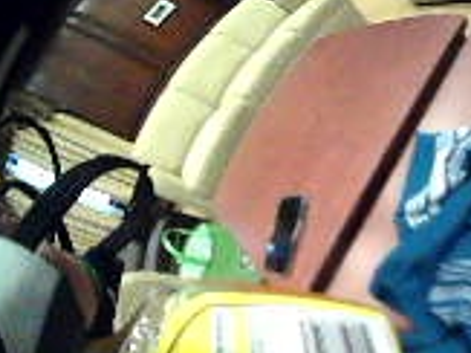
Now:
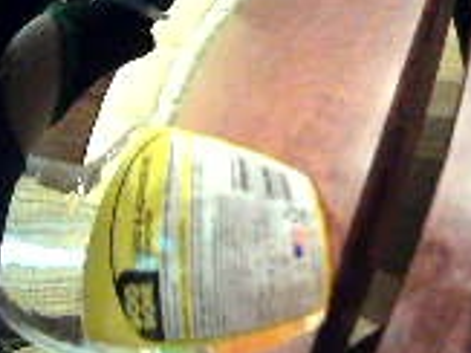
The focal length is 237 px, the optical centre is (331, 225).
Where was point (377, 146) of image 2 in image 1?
[382, 151]
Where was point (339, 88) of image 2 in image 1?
[374, 130]
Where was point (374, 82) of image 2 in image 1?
[385, 131]
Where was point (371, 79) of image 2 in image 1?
[385, 130]
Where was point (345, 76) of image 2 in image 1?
[377, 126]
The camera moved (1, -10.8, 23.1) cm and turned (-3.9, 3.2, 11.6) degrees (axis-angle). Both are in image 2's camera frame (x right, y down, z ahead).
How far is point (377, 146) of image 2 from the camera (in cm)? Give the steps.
Match in image 1: (382, 151)
Lens distortion: small
Without the rotation = (382, 151) rotated by (3.9, -3.2, -11.6) degrees = (352, 126)
Disparity in x = 352 - 377 = -25 px
Pixels from centre = 352 - 331 = 21 px
Depth = (focal length * move right - pixels from centre * move ahead) / disparity = (237 * 1 - 21 * 23.1) / (-25) = (237 - 485.1) / (-25) = -248.1 / (-25) = 9.9 cm
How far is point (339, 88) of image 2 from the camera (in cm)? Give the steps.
Match in image 1: (374, 130)
Lens distortion: too large to triangulate
Depth: about 12.4 cm
